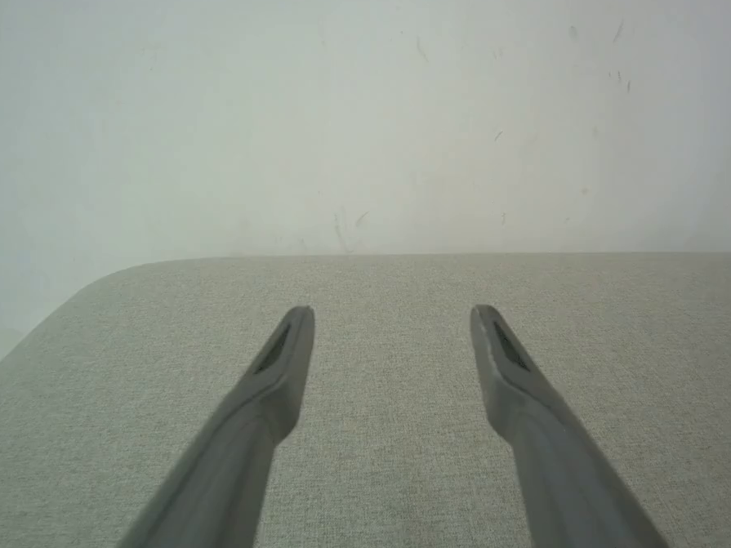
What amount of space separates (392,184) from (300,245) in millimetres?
180

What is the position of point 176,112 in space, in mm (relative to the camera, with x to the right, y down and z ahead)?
(-252, -217, 553)

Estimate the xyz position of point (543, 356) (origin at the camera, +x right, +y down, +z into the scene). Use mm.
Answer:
(132, 62, 291)

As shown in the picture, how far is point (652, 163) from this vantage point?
0.57 metres

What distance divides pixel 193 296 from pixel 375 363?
0.22 meters

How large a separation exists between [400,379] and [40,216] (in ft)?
2.11

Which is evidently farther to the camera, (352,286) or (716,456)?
(352,286)

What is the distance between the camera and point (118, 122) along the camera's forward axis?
0.56 metres

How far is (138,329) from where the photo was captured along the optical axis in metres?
0.37

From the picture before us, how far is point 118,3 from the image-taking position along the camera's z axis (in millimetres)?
483

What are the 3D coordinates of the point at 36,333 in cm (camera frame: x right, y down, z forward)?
(-30.6, 5.5, 39.8)

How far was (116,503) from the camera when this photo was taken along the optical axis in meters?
0.23

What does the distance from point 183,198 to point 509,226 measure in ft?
1.66

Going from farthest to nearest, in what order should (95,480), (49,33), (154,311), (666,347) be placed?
(49,33)
(154,311)
(666,347)
(95,480)

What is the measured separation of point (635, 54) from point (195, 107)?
59.7 cm

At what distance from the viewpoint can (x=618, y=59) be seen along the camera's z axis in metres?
0.49

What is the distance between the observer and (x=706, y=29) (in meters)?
0.47

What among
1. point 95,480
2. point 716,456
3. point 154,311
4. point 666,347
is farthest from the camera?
point 154,311

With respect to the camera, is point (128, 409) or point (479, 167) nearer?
point (128, 409)

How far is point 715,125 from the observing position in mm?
534

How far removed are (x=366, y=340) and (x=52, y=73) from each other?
542mm

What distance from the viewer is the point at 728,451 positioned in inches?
8.47

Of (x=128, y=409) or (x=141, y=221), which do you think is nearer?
(x=128, y=409)
